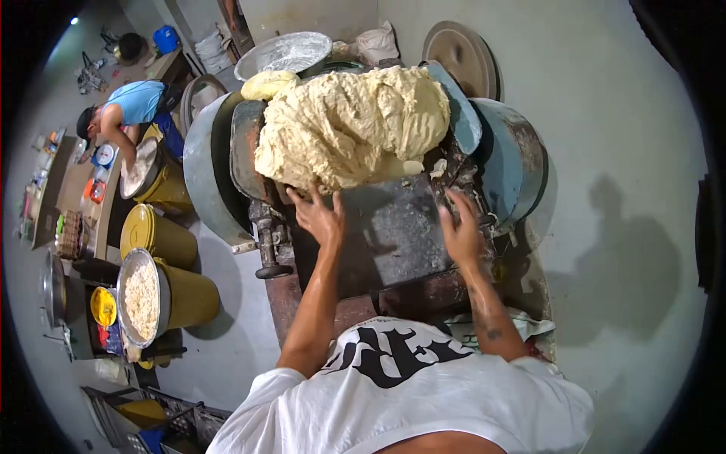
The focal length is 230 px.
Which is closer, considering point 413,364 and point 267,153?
point 413,364

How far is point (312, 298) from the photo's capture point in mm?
432

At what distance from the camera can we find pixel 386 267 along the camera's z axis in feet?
3.44

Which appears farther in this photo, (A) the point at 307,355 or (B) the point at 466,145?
(B) the point at 466,145

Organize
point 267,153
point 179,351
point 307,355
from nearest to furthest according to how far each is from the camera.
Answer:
point 307,355 < point 267,153 < point 179,351

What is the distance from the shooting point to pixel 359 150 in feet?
1.68

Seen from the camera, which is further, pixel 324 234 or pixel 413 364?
pixel 324 234

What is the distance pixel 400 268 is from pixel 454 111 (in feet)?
2.33

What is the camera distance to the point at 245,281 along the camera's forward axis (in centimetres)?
144.4

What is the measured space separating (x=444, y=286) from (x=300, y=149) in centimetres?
56.6

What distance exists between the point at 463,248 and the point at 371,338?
0.754ft

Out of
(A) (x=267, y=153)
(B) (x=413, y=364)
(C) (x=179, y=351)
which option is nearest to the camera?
(B) (x=413, y=364)

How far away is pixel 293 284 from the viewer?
678 millimetres

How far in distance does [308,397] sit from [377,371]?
0.09 meters

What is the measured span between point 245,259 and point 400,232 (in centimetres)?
106.4

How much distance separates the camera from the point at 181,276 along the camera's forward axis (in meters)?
1.07

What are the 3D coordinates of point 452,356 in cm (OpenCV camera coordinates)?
(11.8, 15.5, 24.7)

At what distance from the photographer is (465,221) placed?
1.319ft

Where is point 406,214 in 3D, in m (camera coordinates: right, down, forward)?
(0.219, -0.090, 1.072)

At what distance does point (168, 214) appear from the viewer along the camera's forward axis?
151.9cm

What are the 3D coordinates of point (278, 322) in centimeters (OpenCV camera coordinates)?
(-24.7, 26.9, 64.0)

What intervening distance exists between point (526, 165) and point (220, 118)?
872 millimetres

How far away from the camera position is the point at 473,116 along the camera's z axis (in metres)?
0.50
